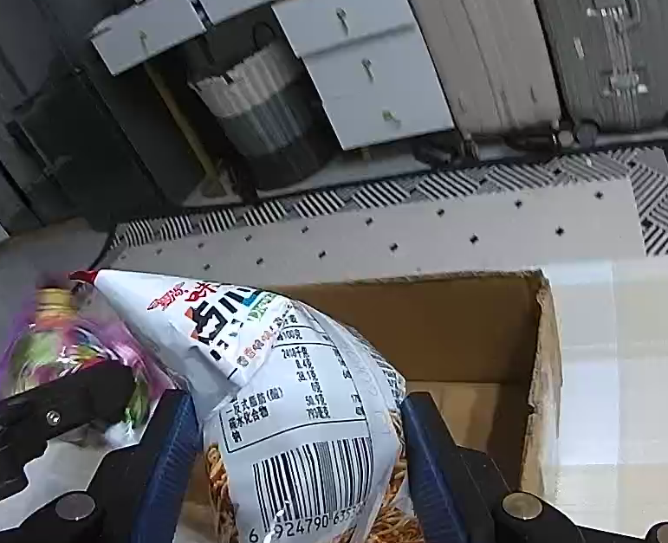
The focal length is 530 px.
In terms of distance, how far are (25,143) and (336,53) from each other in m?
1.646

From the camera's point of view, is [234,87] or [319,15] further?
[234,87]

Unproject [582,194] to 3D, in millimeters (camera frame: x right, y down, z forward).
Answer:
(637, -196, 1249)

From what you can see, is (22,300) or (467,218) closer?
(467,218)

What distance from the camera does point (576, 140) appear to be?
136.6 centimetres

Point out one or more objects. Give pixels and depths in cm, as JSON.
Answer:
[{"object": "noodle snack bag", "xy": [307, 412], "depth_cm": 10.6}]

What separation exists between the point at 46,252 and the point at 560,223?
2454 mm

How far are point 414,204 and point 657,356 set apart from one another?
122.6cm

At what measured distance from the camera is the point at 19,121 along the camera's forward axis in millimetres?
2103

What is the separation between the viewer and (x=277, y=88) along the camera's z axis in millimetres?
1738

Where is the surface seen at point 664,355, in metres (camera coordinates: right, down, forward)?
(0.235, 0.058, 0.322)

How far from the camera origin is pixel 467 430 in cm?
34.5

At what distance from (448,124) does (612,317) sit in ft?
4.191

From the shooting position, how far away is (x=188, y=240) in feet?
6.448

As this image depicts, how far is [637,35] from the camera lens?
1.115 metres

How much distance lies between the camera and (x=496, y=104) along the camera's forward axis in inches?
55.86

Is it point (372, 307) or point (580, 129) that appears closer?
point (372, 307)

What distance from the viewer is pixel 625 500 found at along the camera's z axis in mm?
263
